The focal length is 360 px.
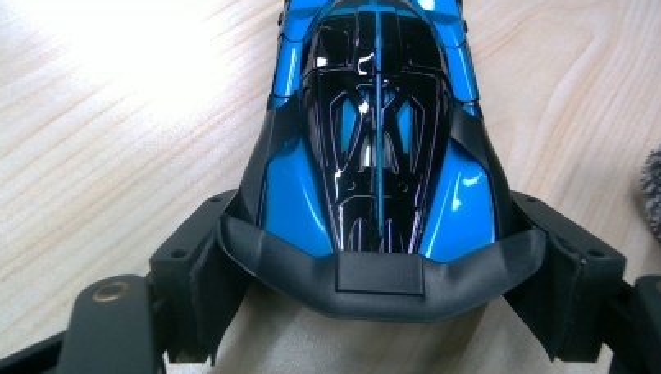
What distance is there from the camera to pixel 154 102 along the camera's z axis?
0.138 m

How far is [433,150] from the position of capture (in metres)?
0.081

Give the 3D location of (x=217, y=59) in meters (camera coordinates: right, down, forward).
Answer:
(-0.047, -0.053, 0.150)

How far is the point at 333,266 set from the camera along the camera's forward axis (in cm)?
6.4

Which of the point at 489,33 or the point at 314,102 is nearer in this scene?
the point at 314,102

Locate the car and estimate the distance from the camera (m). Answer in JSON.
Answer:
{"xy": [378, 141], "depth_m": 0.080}

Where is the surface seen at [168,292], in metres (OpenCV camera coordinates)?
(-0.029, 0.019, 0.064)

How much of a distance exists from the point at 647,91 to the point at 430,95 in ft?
0.388

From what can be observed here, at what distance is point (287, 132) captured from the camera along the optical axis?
0.278 feet

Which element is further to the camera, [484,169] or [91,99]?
[91,99]

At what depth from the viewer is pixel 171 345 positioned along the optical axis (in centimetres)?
6.7

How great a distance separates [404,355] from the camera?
9.3cm

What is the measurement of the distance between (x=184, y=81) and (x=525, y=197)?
0.129 m

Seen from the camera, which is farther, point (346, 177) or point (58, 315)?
point (58, 315)

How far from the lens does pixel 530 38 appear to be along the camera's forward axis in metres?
0.157

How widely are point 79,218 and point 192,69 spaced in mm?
71

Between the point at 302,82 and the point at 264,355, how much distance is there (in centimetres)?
7.2

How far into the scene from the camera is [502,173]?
81mm
